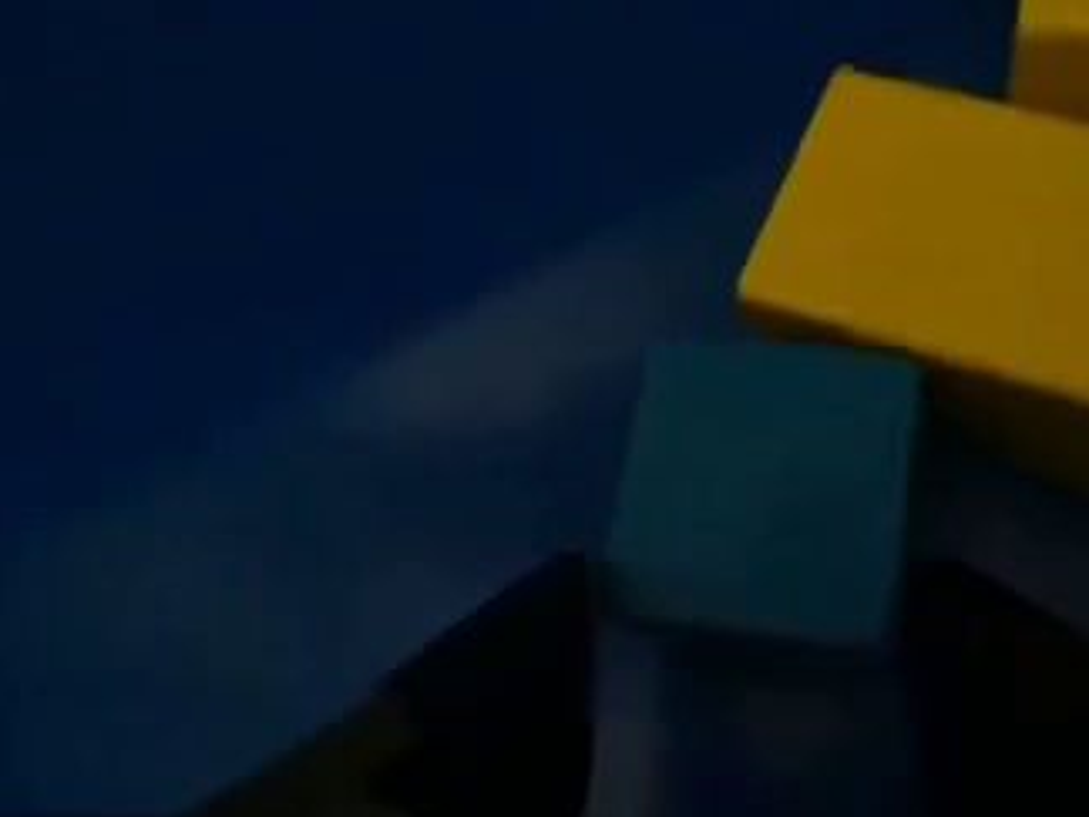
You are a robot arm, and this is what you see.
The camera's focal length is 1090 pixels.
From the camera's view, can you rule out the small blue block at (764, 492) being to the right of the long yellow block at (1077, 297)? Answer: yes
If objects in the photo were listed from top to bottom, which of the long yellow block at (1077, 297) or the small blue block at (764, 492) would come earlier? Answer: the long yellow block
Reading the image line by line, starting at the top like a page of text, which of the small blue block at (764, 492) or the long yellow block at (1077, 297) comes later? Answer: the small blue block
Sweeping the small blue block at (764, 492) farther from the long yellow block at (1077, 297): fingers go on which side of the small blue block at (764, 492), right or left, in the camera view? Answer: right
